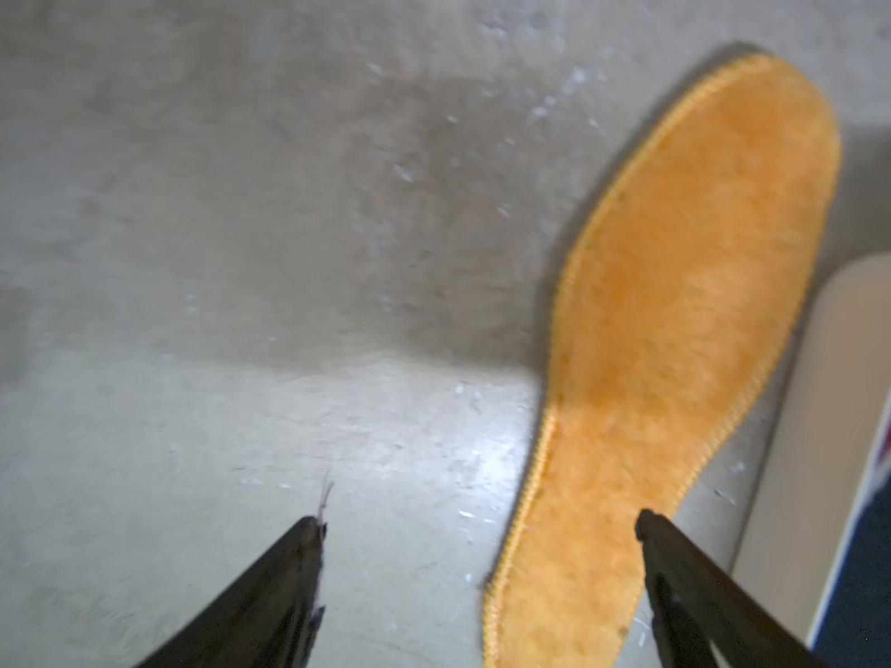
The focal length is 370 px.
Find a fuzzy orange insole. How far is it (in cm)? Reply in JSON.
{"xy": [685, 276], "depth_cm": 12.5}
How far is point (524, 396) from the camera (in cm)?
14.0
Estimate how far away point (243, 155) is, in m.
0.125
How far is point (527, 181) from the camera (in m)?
0.126
